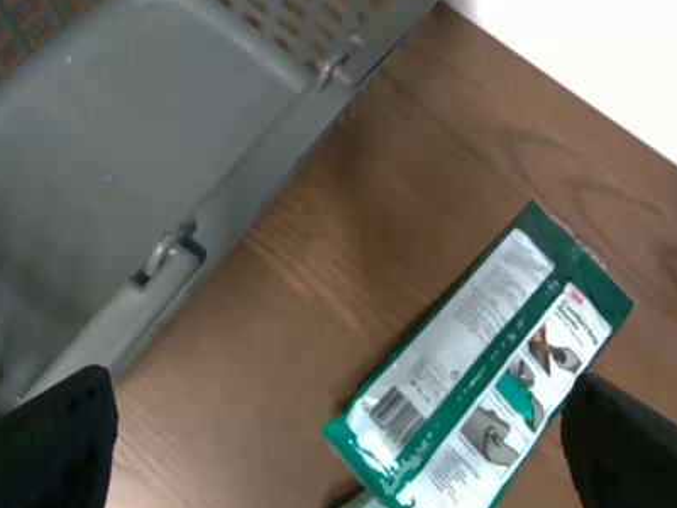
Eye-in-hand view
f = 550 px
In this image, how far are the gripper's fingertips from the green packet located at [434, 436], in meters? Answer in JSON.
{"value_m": 0.363}
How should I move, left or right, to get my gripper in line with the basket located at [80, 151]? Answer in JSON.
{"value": "left"}
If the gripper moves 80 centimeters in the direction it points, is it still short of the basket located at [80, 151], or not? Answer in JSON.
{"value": false}
